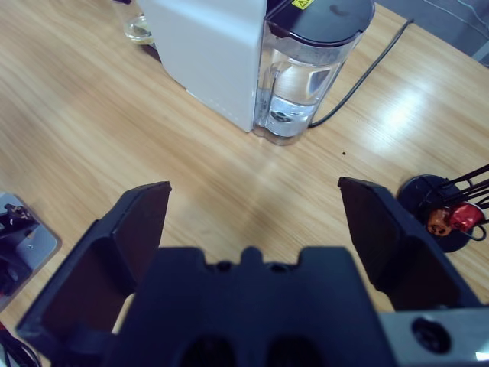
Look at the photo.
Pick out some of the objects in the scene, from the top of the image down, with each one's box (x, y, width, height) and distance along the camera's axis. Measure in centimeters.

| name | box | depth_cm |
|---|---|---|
| white coffee machine | [138, 0, 236, 145] | 22.9 |
| gray metal tray | [0, 193, 60, 118] | 27.0 |
| red coffee capsule | [449, 203, 36, 29] | 24.7 |

